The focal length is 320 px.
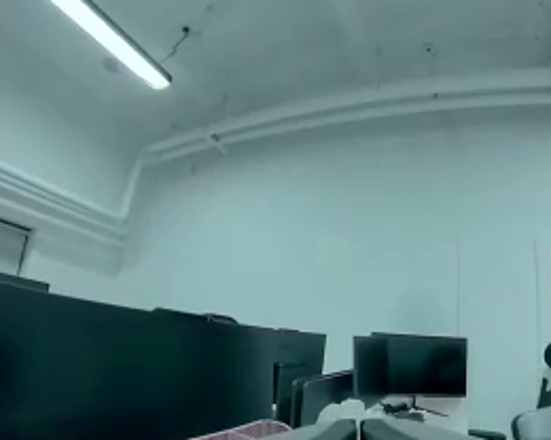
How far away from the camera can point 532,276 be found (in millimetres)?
1501

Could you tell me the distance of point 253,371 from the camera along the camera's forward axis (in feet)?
1.983

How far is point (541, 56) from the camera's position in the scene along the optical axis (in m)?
1.863

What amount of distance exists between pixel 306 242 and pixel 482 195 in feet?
4.359

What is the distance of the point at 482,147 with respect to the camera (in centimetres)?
200.0

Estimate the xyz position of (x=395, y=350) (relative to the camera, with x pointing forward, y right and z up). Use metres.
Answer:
(1.568, 0.641, -0.717)

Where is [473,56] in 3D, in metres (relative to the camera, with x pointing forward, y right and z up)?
(2.111, 1.477, 1.364)

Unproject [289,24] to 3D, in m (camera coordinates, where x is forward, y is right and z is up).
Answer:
(2.310, 0.052, 1.491)

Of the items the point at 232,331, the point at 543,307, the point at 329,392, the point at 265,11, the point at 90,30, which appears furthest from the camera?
the point at 265,11

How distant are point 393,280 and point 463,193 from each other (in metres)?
0.785

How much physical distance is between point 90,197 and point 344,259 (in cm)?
252.2

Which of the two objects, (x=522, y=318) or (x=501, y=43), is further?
(x=501, y=43)

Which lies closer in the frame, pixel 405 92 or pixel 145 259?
pixel 405 92

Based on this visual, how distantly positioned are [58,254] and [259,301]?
204.4 cm

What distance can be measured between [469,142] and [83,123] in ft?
11.140

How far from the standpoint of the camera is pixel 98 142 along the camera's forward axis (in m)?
3.142

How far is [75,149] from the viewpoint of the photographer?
115.57 inches

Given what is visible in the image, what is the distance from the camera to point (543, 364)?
1.267 m

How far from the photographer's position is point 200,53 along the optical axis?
269.4cm

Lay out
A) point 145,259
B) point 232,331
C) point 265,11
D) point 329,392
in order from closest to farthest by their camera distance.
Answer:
point 232,331
point 329,392
point 265,11
point 145,259

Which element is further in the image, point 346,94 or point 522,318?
point 346,94

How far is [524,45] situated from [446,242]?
66.69 inches

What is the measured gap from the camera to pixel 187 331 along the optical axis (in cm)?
48.3
